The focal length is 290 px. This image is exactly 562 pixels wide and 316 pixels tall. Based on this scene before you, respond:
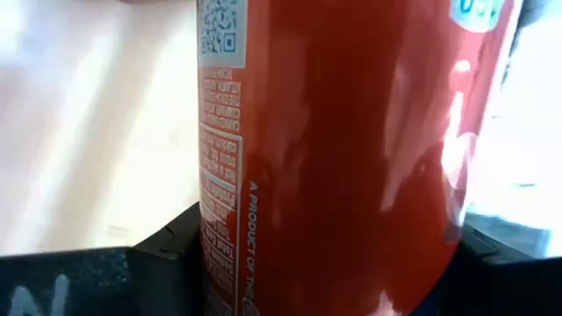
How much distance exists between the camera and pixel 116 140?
0.681 ft

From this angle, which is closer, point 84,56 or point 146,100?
point 84,56

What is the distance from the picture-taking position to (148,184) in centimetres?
24.6

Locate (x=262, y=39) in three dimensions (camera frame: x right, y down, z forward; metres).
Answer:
(-0.004, -0.023, 0.055)

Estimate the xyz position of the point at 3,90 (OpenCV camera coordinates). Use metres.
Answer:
(-0.144, -0.035, 0.145)

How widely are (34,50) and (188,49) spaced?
0.362ft

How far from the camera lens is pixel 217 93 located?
6.3cm

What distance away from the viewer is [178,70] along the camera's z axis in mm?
239

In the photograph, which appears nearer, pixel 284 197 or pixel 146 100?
pixel 284 197

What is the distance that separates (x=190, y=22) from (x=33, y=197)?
6.65 inches

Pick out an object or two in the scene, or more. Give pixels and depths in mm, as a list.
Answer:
- can (342, 150): 55 mm

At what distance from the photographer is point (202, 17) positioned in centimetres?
6.4

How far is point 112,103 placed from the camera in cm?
19.7

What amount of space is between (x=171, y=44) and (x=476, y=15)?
223 mm

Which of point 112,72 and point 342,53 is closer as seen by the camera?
point 342,53

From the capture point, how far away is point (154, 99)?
0.746ft

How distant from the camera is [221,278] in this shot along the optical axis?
6.7cm

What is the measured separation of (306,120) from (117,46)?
190 mm
